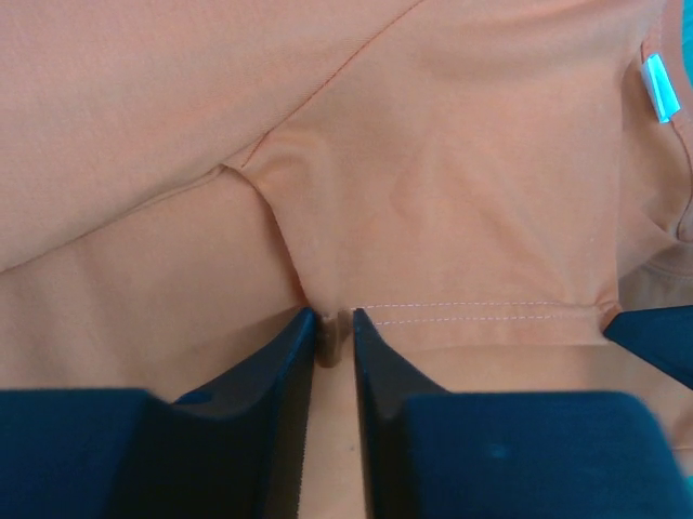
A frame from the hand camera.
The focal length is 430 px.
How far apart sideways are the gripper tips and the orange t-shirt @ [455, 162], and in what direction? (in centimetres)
About 4.6 cm to the right, I think.
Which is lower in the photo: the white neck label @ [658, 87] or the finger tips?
In the photo, the finger tips appear lower than the white neck label @ [658, 87].
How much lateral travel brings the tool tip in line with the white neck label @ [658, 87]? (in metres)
Roughly 0.143 m to the right for the white neck label @ [658, 87].
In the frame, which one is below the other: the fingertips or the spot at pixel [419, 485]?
In the frame, the spot at pixel [419, 485] is below the fingertips.
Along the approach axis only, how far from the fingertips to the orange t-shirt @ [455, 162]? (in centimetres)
About 5.1 cm along the axis.
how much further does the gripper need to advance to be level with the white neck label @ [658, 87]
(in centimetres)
Close to 9.7 cm.
